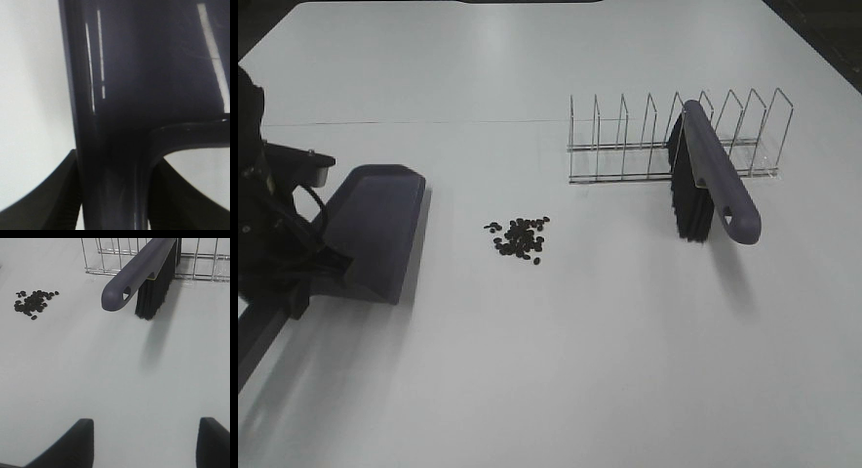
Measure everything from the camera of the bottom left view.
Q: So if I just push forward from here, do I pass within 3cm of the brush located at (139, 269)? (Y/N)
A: N
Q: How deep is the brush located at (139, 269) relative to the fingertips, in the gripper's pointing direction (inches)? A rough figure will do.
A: roughly 11in
